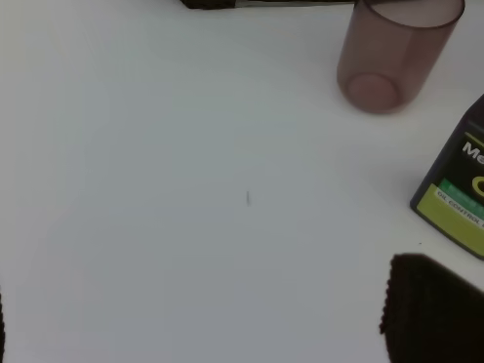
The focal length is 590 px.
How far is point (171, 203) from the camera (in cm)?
42.6
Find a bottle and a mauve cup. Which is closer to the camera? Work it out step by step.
Bottle: at (448, 199), depth: about 38.3 cm
Mauve cup: at (409, 7), depth: about 43.8 cm
Comparison: 38.3 < 43.8
Closer to the camera: bottle
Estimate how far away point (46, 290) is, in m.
0.38
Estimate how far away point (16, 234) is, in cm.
41.0
